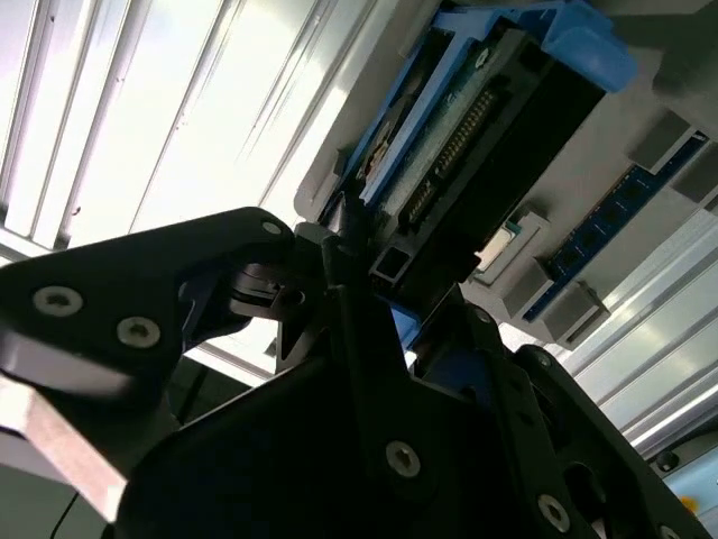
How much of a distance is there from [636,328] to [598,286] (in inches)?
2.20

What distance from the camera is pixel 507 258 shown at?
0.881 feet

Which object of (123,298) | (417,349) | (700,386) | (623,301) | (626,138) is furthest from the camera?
(700,386)

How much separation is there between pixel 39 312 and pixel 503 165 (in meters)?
0.093

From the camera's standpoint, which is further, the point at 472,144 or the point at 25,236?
the point at 25,236

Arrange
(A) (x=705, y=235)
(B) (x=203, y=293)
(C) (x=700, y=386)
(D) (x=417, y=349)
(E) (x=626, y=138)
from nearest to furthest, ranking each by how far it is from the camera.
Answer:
(B) (x=203, y=293)
(D) (x=417, y=349)
(E) (x=626, y=138)
(A) (x=705, y=235)
(C) (x=700, y=386)

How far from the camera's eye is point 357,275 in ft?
0.364

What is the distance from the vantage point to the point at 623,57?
0.288ft

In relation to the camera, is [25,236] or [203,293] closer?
[203,293]

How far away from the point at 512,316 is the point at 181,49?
244 millimetres

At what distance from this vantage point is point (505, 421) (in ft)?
0.269

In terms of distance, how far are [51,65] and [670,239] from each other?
14.88 inches

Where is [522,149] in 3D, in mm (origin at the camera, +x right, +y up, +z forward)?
(38, 27, 101)

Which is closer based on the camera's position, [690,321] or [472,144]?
[472,144]

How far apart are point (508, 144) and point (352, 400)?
2.64 inches

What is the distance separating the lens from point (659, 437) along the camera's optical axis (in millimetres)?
367

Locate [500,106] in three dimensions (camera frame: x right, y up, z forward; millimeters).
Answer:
(32, 36, 100)

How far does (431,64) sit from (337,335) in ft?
0.415

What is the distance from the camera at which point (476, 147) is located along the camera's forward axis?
0.104m

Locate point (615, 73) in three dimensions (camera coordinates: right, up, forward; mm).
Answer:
(52, 39, 89)

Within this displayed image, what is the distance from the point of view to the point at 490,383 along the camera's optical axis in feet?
0.302

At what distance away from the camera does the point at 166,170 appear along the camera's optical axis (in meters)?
0.268

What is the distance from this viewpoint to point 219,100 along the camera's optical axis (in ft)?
0.808
